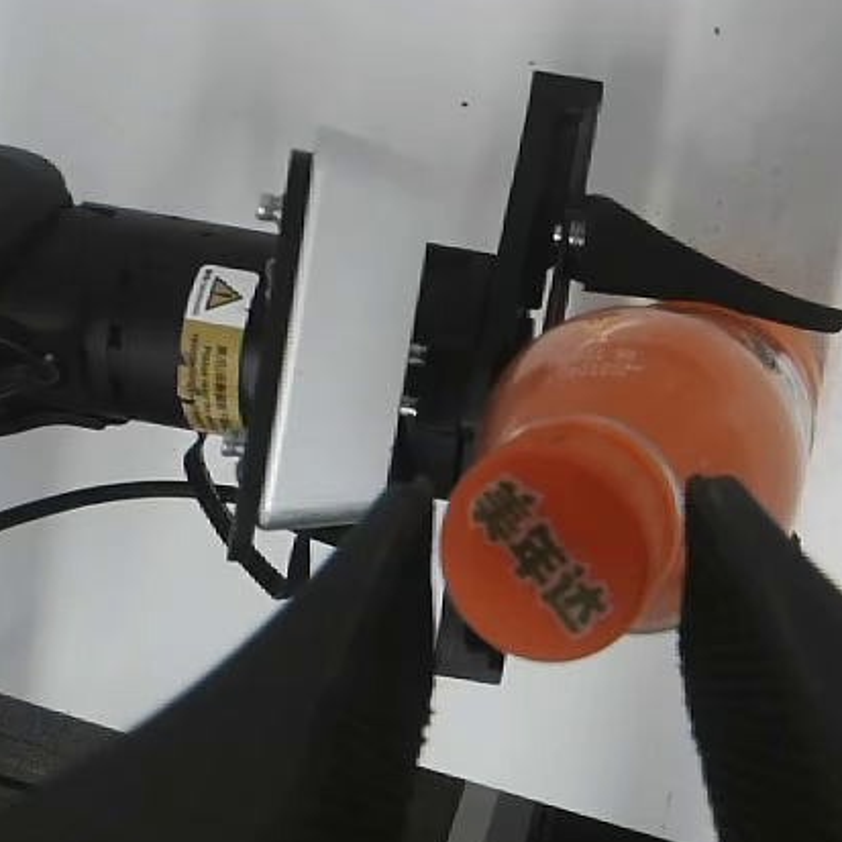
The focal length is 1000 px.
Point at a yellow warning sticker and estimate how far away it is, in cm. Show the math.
Pixel: (215, 292)
Edges: (208, 436), (223, 269)
Size in pixels = sqrt((223 - 208)**2 + (436 - 269)**2) = 168 px
Real size ~ 4.5 cm
Depth = focal length * real size / size in pixels = 1000 * 4.5 / 168 = 26.8 cm
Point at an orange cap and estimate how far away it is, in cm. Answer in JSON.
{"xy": [559, 537], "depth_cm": 12.5}
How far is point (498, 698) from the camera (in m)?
0.399
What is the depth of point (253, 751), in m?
0.068
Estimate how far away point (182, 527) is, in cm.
42.6
